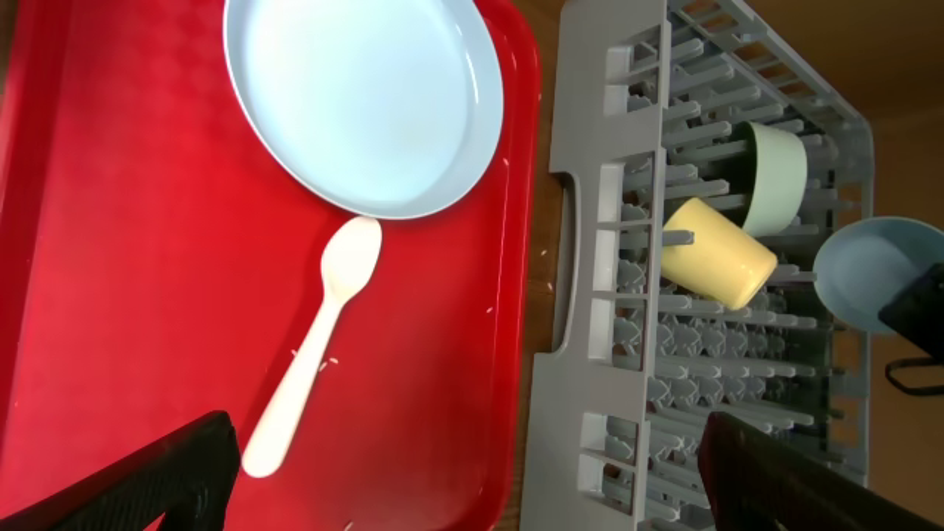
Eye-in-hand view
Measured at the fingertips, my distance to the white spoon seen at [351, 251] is 21.4 centimeters.
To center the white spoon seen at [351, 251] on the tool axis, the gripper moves 7.4 centimeters left and 4.8 centimeters down.
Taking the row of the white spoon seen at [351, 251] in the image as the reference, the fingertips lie below it.
